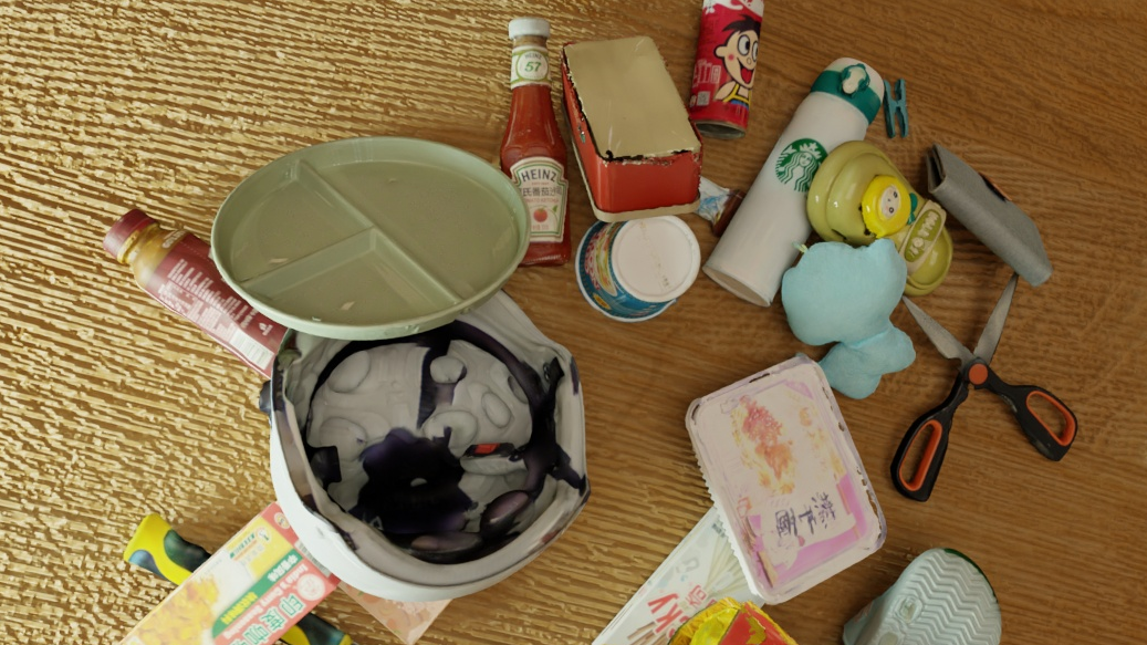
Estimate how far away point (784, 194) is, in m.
0.840
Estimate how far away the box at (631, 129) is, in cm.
80.2
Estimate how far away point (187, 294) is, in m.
0.756
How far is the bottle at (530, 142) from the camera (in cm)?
84.0
